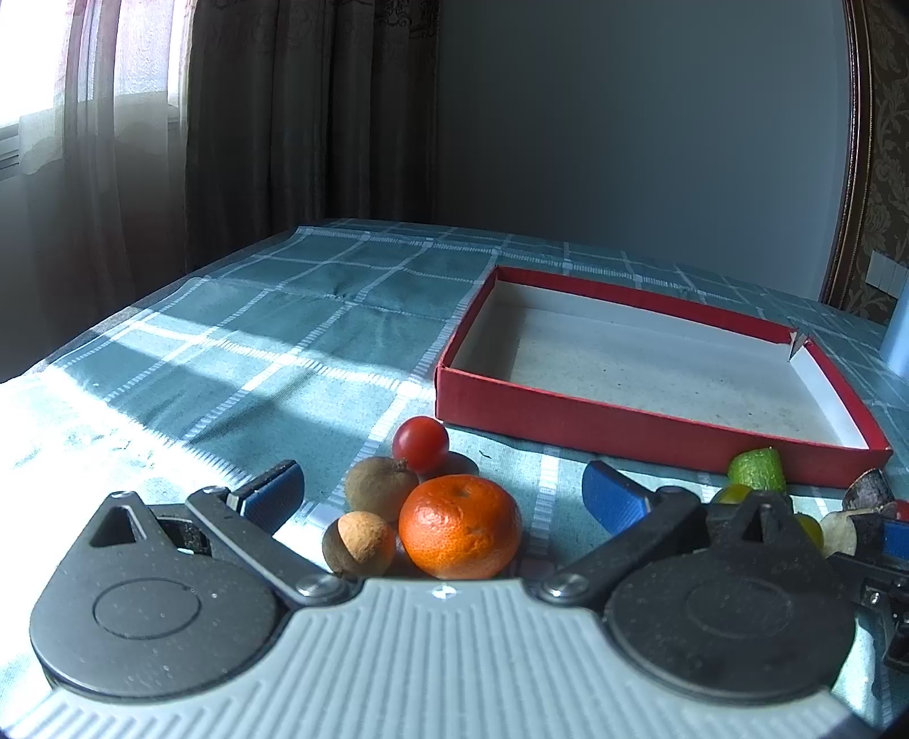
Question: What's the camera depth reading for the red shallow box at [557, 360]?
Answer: 0.289 meters

